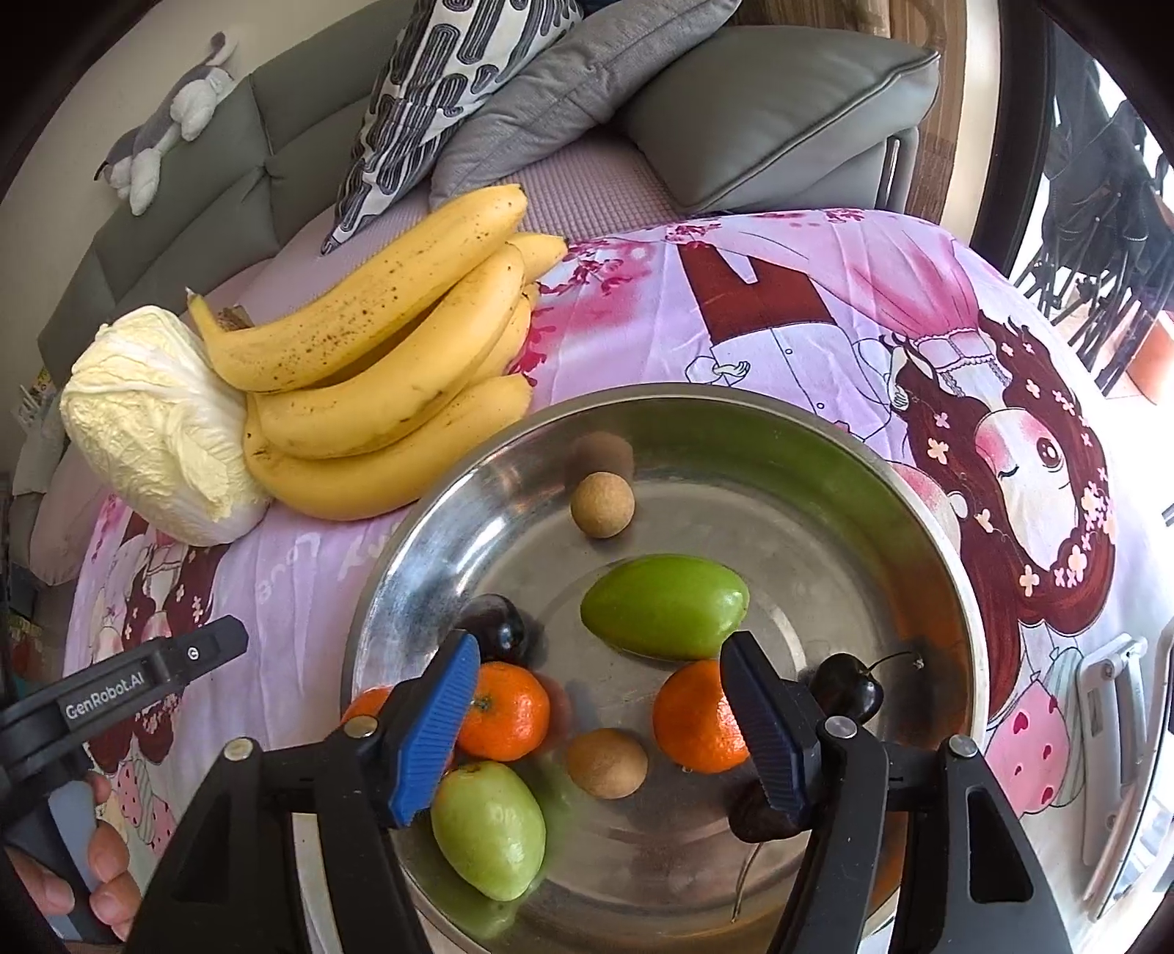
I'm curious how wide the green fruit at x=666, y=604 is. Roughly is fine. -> 34mm
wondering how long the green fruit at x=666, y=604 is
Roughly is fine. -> 54mm
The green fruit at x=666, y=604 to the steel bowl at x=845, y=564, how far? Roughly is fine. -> 79mm
